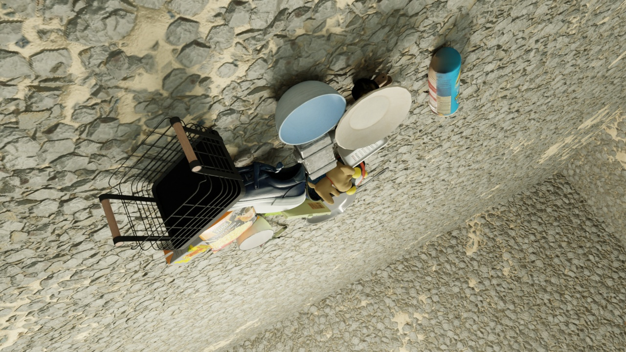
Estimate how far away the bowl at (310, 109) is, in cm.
90.7
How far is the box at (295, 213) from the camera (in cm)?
135.6
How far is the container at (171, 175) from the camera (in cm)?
83.2
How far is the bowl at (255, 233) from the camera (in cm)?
133.5
